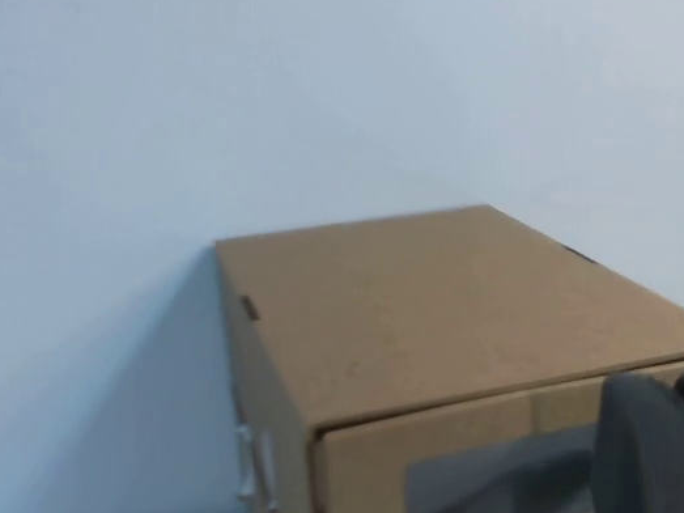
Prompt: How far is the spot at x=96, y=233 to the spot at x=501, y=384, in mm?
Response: ~408 mm

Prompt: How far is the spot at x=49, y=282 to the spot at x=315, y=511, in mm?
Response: ~377 mm

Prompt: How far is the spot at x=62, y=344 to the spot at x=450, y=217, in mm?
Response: ~375 mm

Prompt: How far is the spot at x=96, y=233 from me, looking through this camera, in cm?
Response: ~70.3 cm

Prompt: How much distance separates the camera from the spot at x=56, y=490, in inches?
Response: ~30.3 in

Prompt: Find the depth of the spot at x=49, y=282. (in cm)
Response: ~70.6 cm

